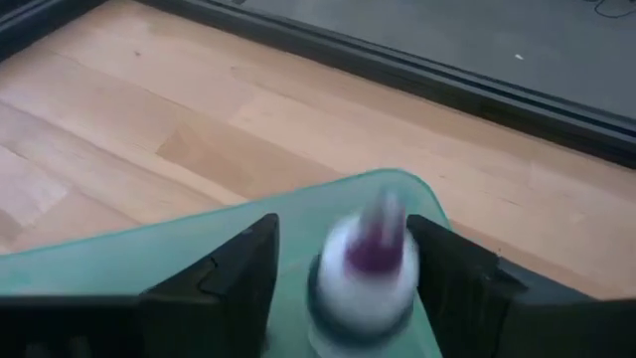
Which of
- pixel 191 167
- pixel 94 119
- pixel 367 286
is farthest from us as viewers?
pixel 94 119

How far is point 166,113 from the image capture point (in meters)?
0.247

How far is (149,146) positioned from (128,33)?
153mm

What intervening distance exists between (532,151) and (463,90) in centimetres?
6.7

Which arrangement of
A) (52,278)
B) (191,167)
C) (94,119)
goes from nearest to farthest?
(52,278) → (191,167) → (94,119)

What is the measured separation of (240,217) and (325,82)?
5.48 inches

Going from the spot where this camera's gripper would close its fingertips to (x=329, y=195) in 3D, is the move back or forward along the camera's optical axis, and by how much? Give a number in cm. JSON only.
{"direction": "forward", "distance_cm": 9.7}

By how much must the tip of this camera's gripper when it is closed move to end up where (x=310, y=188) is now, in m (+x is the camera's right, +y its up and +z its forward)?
(-0.016, 0.013, 0.099)

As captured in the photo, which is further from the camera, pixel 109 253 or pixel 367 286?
pixel 109 253

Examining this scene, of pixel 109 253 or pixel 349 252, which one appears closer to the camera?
pixel 349 252

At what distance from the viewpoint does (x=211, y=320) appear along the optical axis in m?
0.054

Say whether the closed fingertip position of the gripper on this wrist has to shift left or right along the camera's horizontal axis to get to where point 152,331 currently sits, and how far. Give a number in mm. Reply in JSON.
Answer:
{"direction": "left", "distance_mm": 31}

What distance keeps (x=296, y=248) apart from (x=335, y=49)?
0.576 ft

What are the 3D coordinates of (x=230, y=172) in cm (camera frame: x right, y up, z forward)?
(-6.0, 0.5, 21.7)

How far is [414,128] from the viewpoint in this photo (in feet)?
0.793

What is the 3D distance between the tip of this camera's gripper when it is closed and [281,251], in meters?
0.085

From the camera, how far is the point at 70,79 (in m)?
0.268

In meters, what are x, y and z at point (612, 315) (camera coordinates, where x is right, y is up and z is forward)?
(0.035, -0.016, 0.038)

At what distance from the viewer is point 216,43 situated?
0.298 m

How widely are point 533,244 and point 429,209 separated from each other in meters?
0.063

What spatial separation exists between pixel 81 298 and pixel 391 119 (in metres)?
0.234

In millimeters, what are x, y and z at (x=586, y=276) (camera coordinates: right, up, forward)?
(153, -55, 181)

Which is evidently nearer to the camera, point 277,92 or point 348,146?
point 348,146

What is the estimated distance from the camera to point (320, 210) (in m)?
0.200

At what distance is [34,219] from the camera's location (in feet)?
0.643

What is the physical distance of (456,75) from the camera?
25.2 centimetres

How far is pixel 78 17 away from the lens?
0.319 metres
